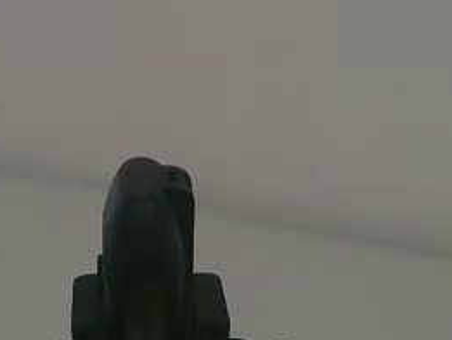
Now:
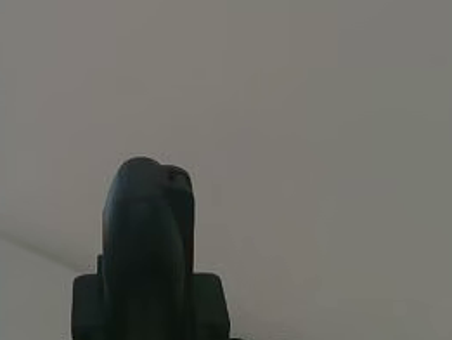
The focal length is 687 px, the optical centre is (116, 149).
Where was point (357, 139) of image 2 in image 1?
out of view
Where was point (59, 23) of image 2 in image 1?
out of view
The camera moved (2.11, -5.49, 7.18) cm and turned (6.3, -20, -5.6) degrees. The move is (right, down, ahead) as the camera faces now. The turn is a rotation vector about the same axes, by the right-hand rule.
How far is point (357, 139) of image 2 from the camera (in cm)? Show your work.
Match in image 1: out of view, so can't triangulate
Estimated depth ≈ 46.4 cm
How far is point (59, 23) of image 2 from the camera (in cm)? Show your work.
Match in image 1: out of view, so can't triangulate
Estimated depth ≈ 66.2 cm
